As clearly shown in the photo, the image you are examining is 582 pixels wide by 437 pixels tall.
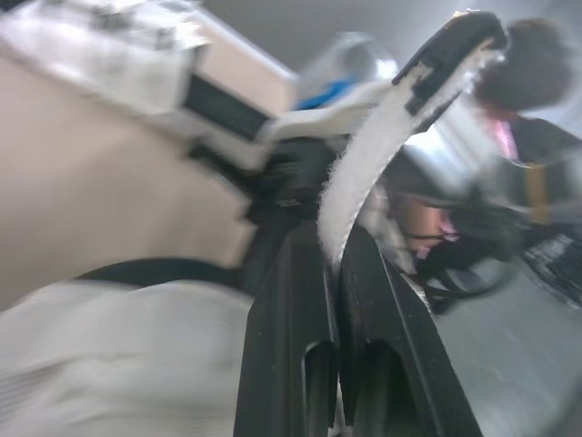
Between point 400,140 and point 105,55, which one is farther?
point 105,55

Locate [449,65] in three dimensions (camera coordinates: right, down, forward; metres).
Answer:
(0.027, -0.027, 0.063)

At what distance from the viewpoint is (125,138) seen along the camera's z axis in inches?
10.93

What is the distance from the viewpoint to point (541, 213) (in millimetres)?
310

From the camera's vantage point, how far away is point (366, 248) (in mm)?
71

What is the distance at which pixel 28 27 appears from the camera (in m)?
0.242

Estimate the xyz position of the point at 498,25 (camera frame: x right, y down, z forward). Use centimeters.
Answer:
(3.6, -3.4, 6.4)

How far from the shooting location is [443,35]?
66 millimetres

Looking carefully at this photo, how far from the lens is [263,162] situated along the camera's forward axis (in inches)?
6.94

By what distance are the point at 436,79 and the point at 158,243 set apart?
206mm

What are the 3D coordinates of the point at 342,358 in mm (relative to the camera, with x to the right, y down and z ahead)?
(8, 25, 64)

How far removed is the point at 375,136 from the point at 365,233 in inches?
0.79

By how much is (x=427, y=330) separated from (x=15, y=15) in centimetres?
32.0

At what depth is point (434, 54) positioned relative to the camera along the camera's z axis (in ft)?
0.211

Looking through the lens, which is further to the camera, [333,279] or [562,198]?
[562,198]

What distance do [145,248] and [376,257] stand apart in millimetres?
186

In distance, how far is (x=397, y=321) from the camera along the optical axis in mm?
60

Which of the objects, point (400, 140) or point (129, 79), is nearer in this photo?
point (400, 140)

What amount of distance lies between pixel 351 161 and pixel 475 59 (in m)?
0.028

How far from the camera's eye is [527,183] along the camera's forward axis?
12.18 inches

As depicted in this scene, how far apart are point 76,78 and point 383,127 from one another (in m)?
0.267
